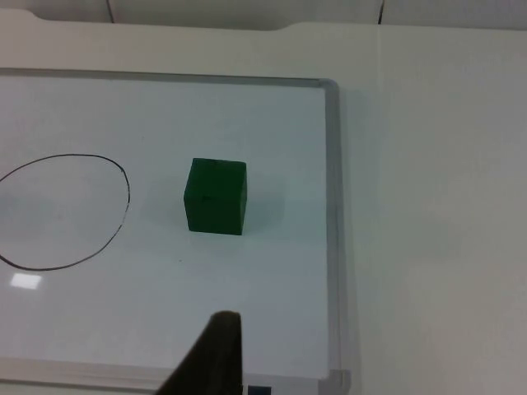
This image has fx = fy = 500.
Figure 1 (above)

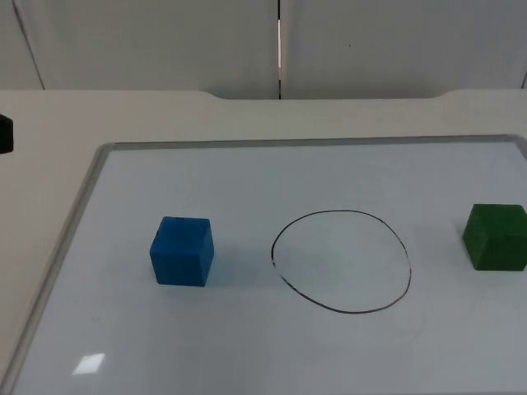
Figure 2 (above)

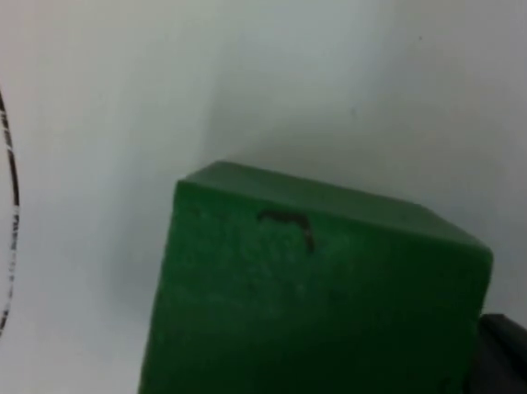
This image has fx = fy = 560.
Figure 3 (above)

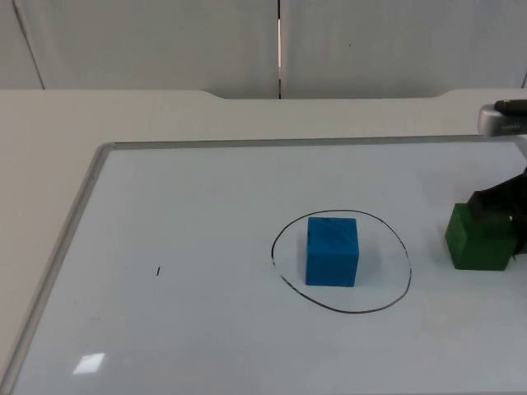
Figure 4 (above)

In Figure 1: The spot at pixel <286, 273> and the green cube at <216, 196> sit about 9.2 cm from each other.
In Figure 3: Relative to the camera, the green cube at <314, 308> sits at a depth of 9.1 cm.
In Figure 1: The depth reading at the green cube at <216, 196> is 42.9 cm.
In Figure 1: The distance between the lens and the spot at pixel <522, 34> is 68.4 cm.
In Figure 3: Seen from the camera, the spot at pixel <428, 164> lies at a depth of 13.5 cm.
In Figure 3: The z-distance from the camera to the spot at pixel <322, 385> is 9.2 cm.
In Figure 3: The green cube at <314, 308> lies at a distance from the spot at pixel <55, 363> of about 8.8 cm.
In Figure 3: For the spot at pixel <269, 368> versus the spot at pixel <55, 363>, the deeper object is the spot at pixel <55, 363>.
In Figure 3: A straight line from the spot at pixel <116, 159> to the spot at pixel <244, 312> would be 6.5 cm long.
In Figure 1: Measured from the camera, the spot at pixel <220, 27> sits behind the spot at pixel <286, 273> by 31.2 cm.
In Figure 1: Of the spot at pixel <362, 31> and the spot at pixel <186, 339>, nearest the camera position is the spot at pixel <186, 339>.
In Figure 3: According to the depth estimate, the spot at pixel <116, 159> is 14.0 cm from the camera.
